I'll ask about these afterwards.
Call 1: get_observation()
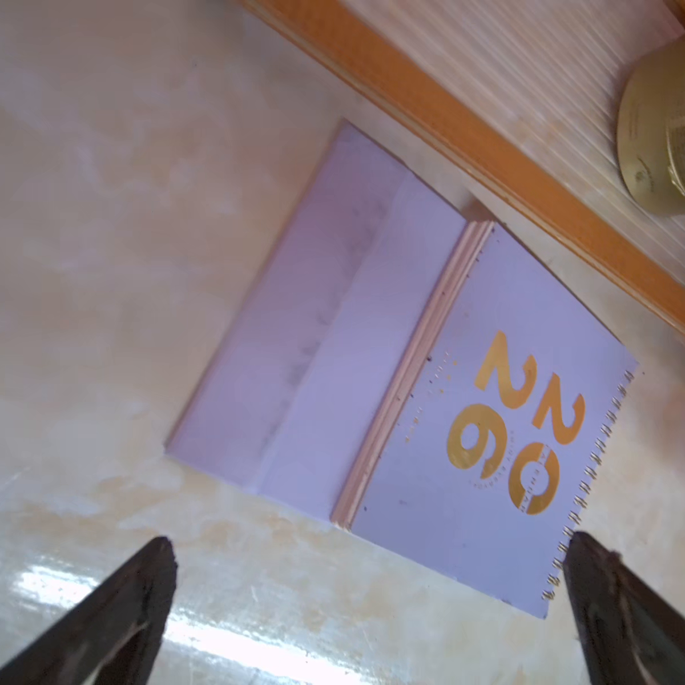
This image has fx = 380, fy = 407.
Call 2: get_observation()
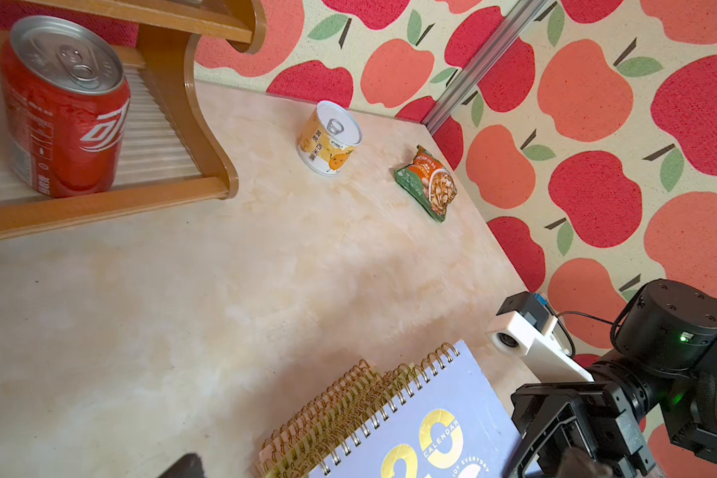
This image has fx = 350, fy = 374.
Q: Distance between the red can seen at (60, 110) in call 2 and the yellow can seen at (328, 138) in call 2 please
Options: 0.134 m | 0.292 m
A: 0.292 m
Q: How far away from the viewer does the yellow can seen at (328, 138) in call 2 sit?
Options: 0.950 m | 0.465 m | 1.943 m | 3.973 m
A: 0.465 m
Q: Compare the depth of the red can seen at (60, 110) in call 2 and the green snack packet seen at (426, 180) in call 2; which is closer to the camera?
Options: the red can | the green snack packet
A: the red can
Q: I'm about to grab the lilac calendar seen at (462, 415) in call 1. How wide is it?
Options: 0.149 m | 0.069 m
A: 0.149 m
